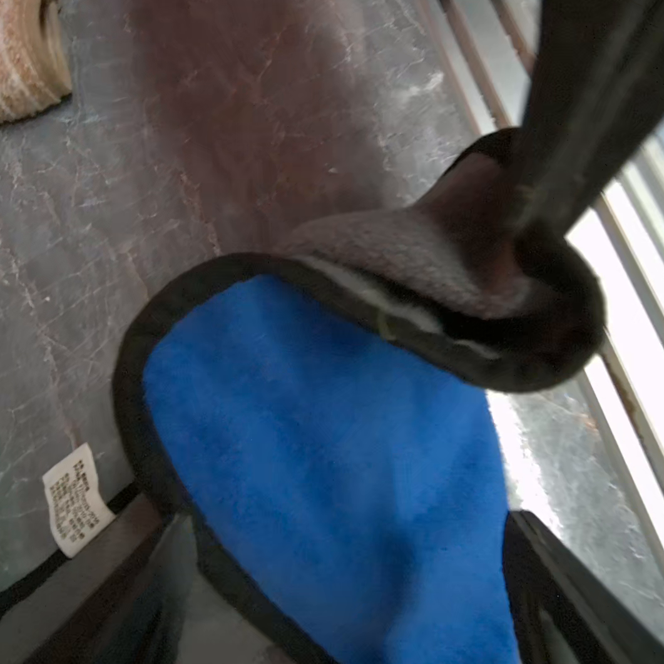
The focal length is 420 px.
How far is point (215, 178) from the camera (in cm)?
21.4
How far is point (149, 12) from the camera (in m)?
0.246
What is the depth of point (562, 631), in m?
0.071
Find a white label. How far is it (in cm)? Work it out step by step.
Location: (79, 515)
Endpoints: (49, 510), (99, 493)
Apparent size = √((99 - 49)² + (510 - 493)²) = 53 px
Actual size ≈ 2.0 cm
Depth = focal length · actual size / apparent size = 420 · 2.0 / 53 = 15.8 cm
